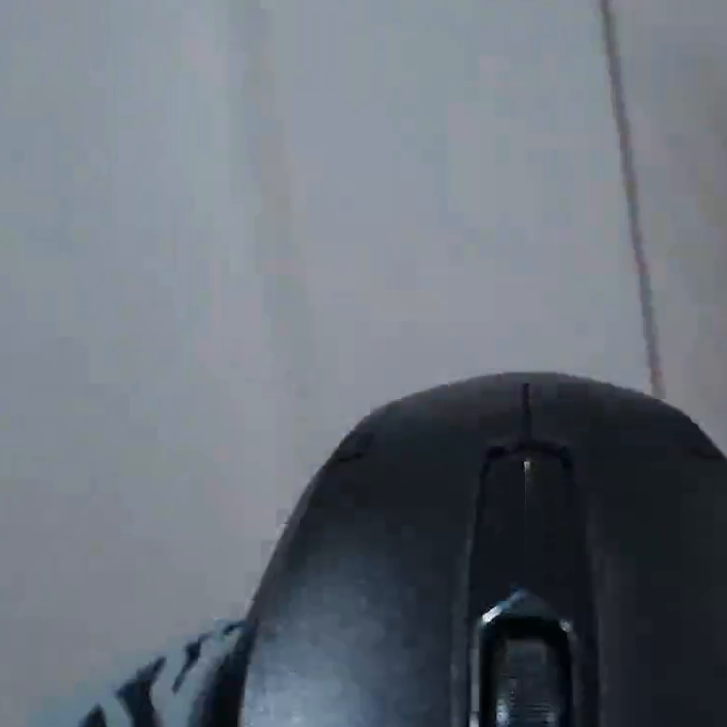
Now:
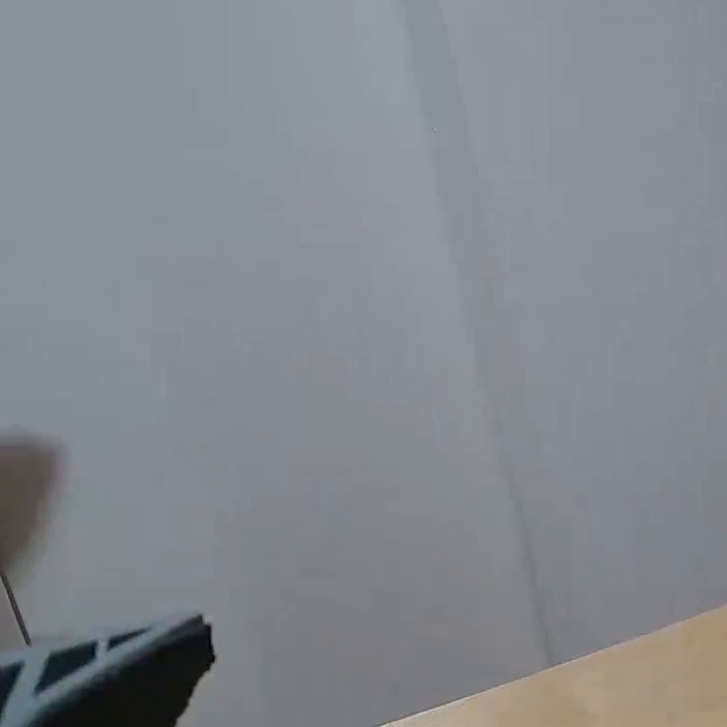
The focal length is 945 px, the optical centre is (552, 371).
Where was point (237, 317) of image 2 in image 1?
[12, 416]
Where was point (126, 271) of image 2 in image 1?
out of view
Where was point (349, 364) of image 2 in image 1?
[140, 478]
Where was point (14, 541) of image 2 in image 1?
out of view
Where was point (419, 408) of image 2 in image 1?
[218, 533]
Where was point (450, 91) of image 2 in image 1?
[277, 178]
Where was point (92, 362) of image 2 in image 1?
out of view
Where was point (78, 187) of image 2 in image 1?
out of view
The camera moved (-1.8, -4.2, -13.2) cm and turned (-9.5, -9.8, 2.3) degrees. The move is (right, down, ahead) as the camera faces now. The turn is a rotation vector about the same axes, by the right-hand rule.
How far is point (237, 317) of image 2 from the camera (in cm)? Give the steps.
Same point in image 1: (12, 416)
Lens distortion: too large to triangulate
Depth ~ 141.3 cm
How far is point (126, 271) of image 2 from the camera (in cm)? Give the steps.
Same point in image 1: out of view, so can't triangulate
Depth ~ 135.6 cm
